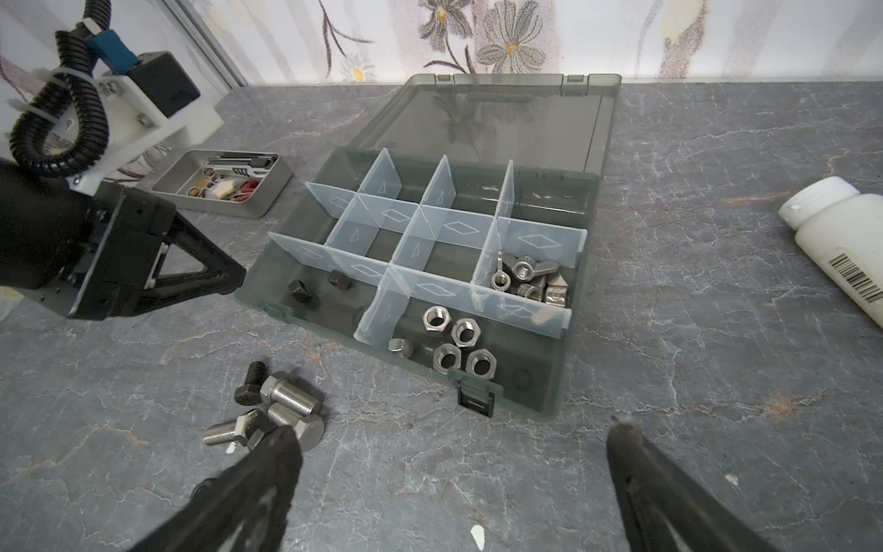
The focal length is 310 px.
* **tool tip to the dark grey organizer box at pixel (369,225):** 278 millimeters
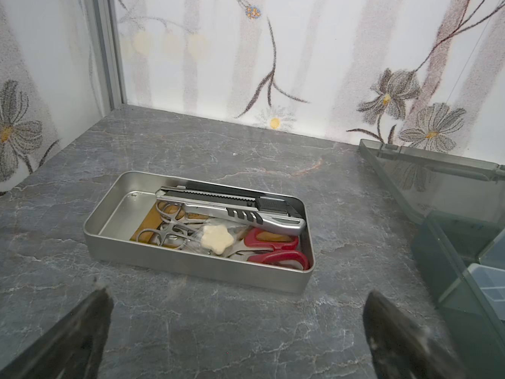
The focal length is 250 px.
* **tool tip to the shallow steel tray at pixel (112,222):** 189 millimeters
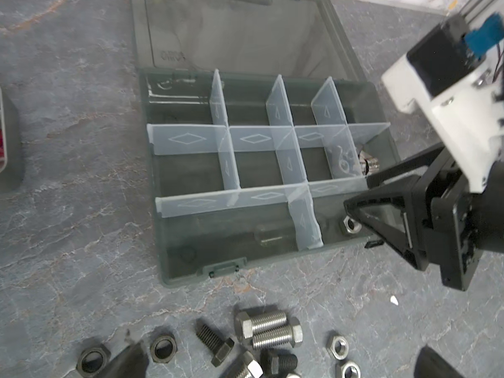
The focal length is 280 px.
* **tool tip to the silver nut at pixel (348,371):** 256 millimeters
